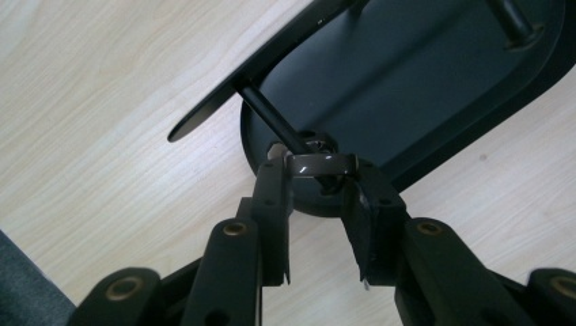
Point column 500, row 171 — depth in millimeters?
Answer: 264 mm
What is the distance between point column 428, row 101 and point column 337, row 97, measured point to point in millimeters?
Answer: 79 mm
Is it more than 110 mm from the camera to point column 337, row 97?
Answer: Yes
depth of point column 428, row 101
Answer in millimeters.
Answer: 253 mm
Taking 500 mm as the threshold, is point column 518, row 158 beyond it from the camera?
Answer: No
I need to know if point column 211, row 88 is closer than 600 mm to the camera.
Answer: Yes
Give me the depth of point column 98, row 113. Answer in millimeters.
Answer: 262 mm
For the log: distance between point column 518, row 158 and point column 381, row 103 in millimeters?
Answer: 134 mm
